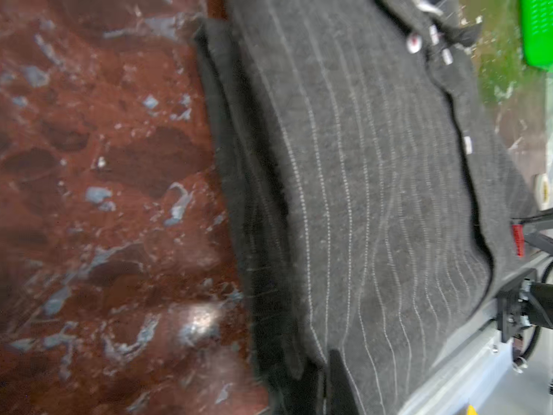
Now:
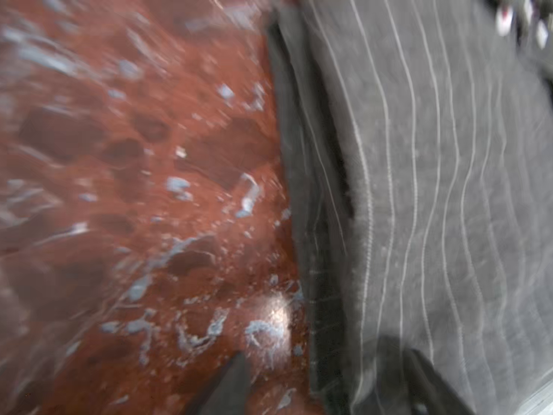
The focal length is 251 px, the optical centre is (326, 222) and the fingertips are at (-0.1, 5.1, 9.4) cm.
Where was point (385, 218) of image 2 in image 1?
[320, 212]
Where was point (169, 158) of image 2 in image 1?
[87, 169]
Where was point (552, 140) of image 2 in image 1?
[452, 147]
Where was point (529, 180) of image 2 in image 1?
[433, 180]
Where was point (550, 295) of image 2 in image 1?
[451, 273]
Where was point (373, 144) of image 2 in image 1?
[302, 147]
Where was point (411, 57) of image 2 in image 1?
[332, 74]
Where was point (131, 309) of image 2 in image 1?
[48, 323]
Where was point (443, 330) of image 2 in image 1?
[371, 313]
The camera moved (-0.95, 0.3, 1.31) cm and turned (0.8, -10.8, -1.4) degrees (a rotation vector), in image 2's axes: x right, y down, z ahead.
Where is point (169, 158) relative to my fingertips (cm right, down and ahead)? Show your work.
Match in image 1: (87, 169)
Lens distortion: small
Without the rotation = (87, 169) rotated by (-0.8, 10.8, 1.4) degrees = (166, 175)
Disparity in y = 175 - 158 = 17 px
Pixels from centre = 175 - 222 = -47 px
Depth = (focal length · move down - pixels from centre · move ahead) / disparity = (251 · 0.3 - (-47) · 1.31) / 17 = (75.3 - (-61.57)) / 17 = 136.87 / 17 = 8.1 cm
Right of the camera ≈ -5.1 cm
Down from the camera ≈ -1.9 cm
Offset = (right, down, depth) - fingertips = (-5.1, -1.9, 8.1) - (-0.1, 5.1, 9.4) = (-5.0, -7.0, -1.3) cm
Would closing now pinch that exact spot? no
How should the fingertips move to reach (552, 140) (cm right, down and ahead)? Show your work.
Match in image 1: (452, 147)
Lens distortion: small
Without the rotation = (452, 147) rotated by (-0.8, 10.8, 1.4) degrees = (520, 146)
Disparity in x = 520 - 552 = -32 px
Pixels from centre = 520 - 326 = 194 px
Depth = (focal length · move right - pixels from centre · move ahead) / disparity = (251 · (-0.95) - 194 · 1.31) / (-32) = (-238.45 - 254.14) / (-32) = -492.59 / (-32) = 15.4 cm
Right of the camera ≈ 13.9 cm
Down from the camera ≈ -4.7 cm
Offset = (right, down, depth) - fingertips = (13.9, -4.7, 15.4) - (-0.1, 5.1, 9.4) = (14.0, -9.8, 6.0) cm
Would closing now pinch that exact spot? no
